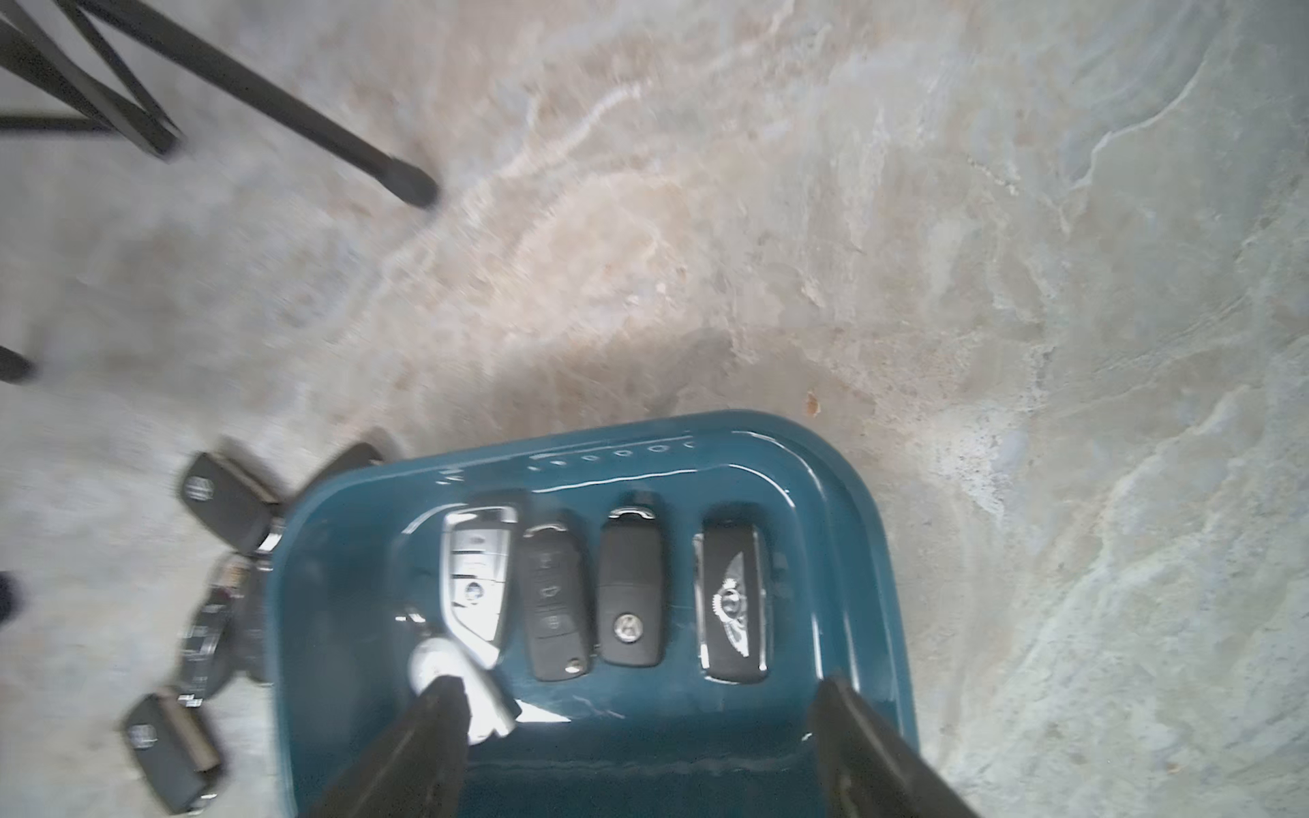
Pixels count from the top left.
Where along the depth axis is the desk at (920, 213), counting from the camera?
0.221 meters.
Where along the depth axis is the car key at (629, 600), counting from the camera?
0.217 meters.
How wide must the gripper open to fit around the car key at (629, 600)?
0.032 meters.
